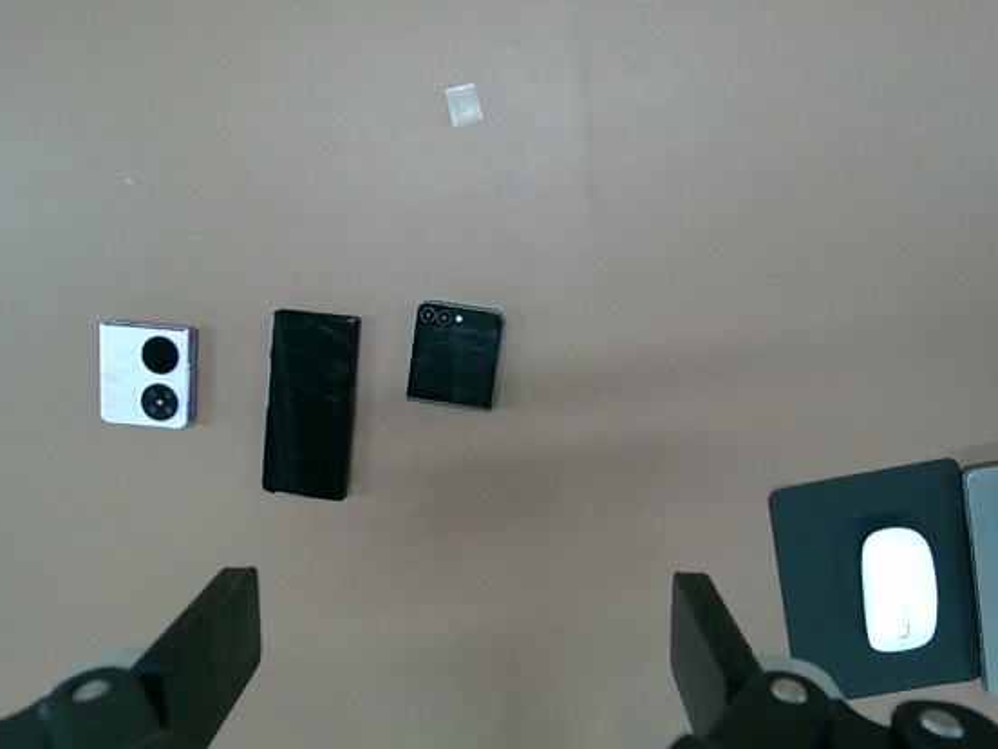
**Question:** Determine the physical width of the black flip phone at [315, 346]. (Unit: m)
**Answer:** about 0.071m

**Question:** The black flip phone at [315, 346] length? (Unit: m)
**Answer:** about 0.154m

